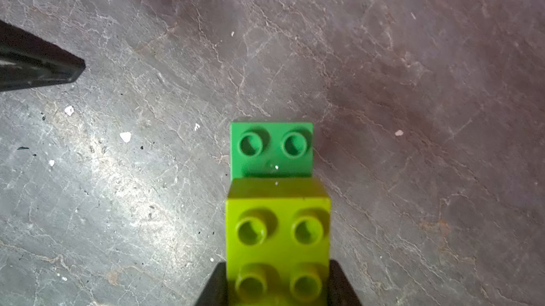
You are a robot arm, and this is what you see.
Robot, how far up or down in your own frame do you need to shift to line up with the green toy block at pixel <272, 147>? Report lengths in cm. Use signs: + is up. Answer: 3.8
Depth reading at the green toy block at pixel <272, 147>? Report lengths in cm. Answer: 9.8
